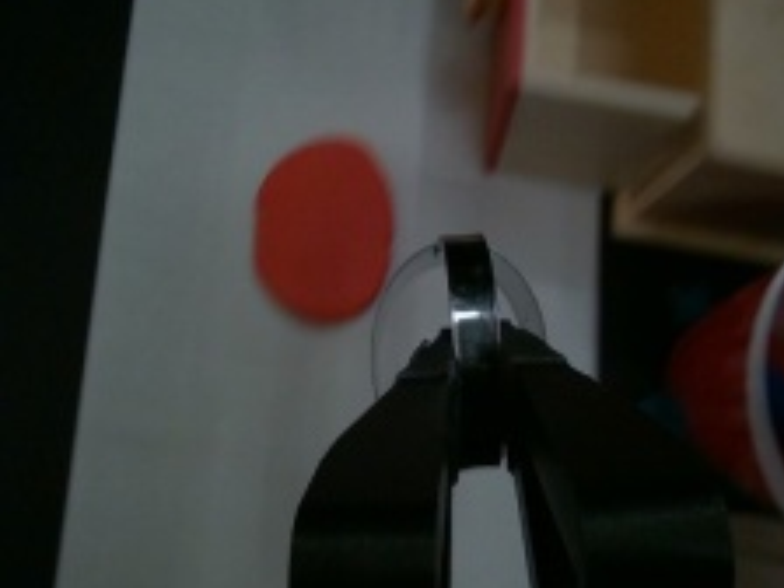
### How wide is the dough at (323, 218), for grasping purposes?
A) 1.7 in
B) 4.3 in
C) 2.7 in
C

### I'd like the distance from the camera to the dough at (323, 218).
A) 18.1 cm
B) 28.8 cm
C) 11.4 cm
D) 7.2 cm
B

